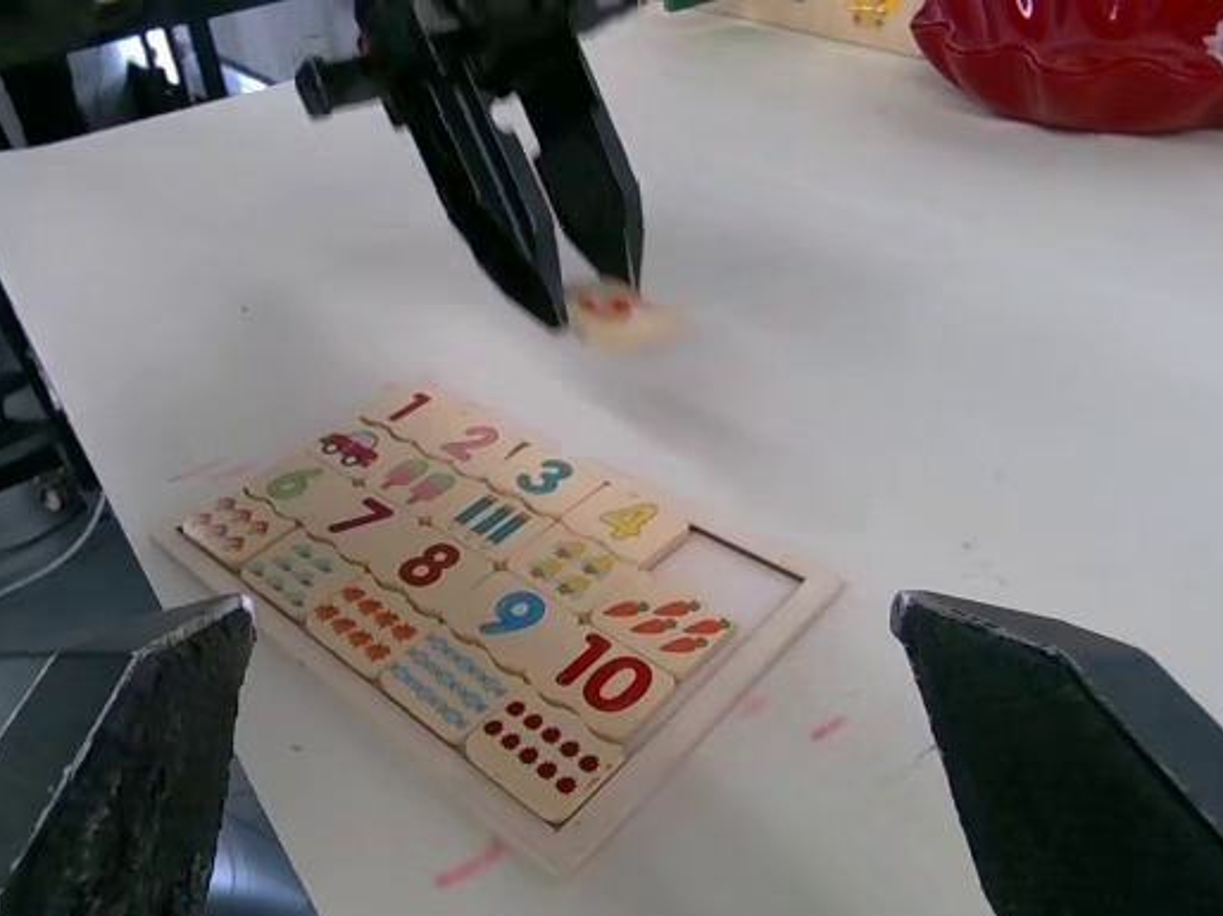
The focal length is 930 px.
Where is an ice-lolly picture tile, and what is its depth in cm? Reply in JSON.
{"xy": [298, 572], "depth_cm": 30.7}
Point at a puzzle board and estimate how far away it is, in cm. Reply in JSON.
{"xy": [519, 607], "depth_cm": 28.3}
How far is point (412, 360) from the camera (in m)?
0.41
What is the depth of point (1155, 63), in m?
0.45
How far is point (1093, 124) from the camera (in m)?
0.48
